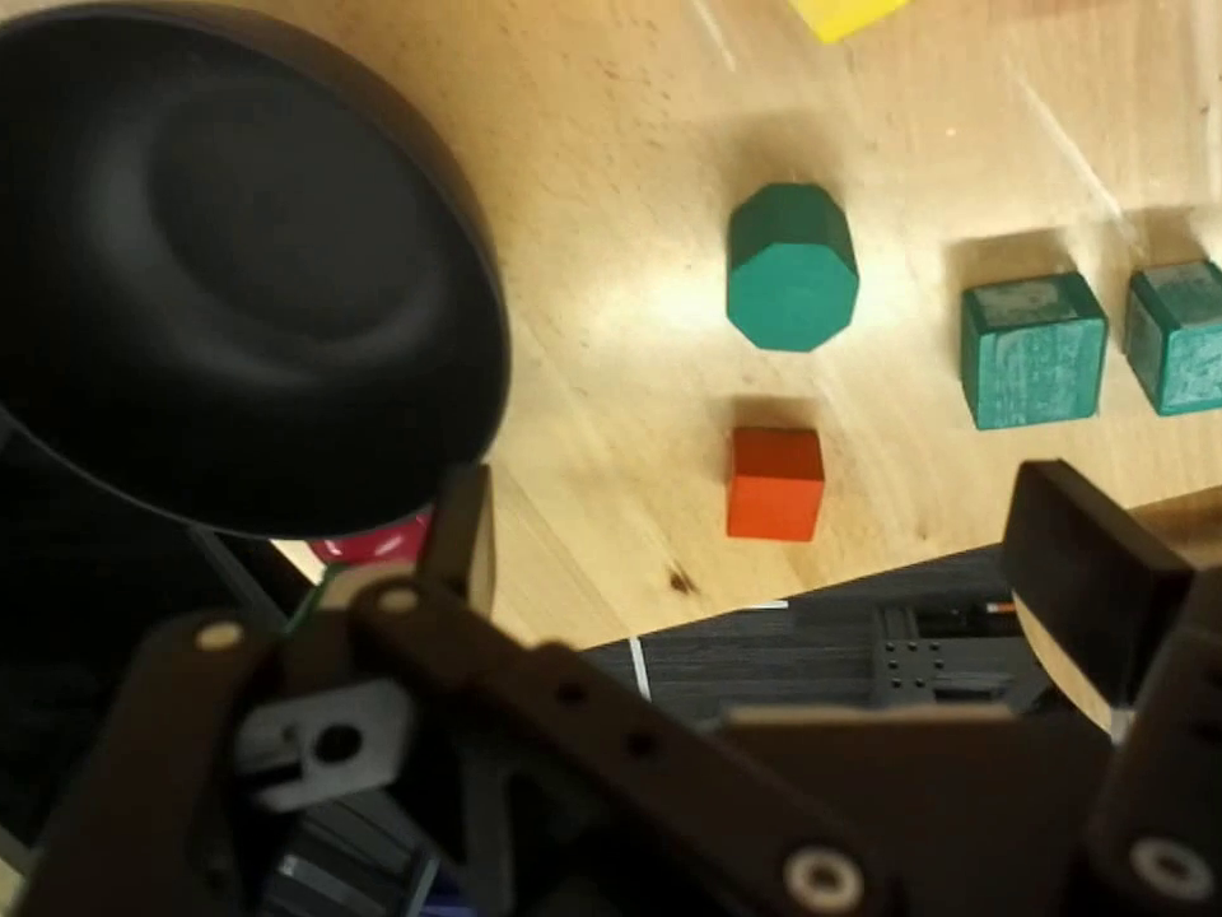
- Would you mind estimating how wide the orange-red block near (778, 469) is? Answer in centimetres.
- I'd estimate 3.5 cm.
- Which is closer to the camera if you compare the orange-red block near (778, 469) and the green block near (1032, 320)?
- Closer: the green block
